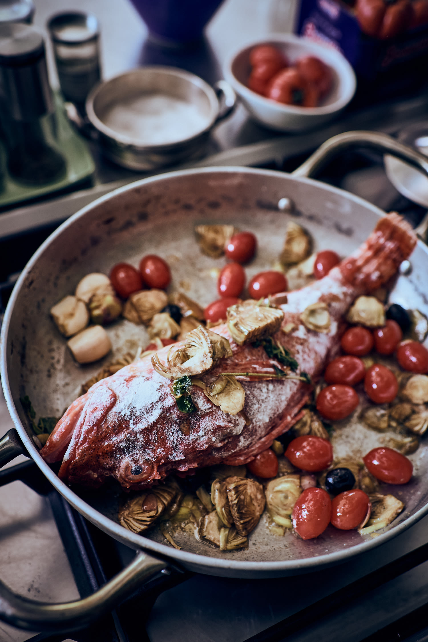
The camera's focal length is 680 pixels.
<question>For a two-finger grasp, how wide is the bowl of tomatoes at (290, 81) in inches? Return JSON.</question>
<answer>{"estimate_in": 5.8}</answer>
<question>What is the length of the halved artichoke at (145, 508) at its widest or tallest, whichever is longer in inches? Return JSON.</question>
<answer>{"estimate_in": 2.0}</answer>
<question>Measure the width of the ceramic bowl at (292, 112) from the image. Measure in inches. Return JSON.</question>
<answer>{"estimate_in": 5.7}</answer>
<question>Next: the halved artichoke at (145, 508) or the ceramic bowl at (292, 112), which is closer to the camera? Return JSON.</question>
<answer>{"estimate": "halved artichoke"}</answer>
